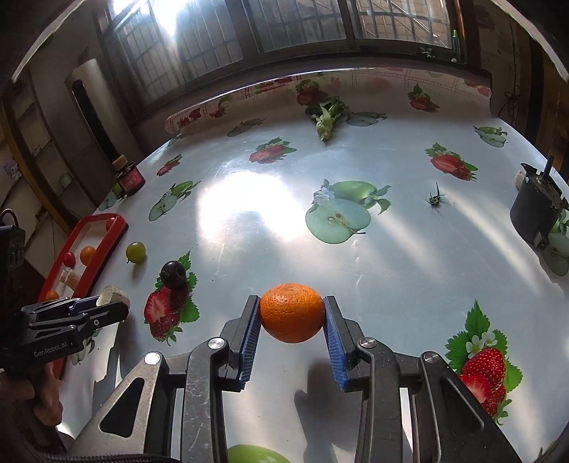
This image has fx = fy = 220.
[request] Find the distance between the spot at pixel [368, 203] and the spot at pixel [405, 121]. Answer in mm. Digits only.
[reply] 253
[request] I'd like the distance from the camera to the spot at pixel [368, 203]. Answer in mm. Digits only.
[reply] 204
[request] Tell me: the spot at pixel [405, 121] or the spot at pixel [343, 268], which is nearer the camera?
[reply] spot at pixel [343, 268]
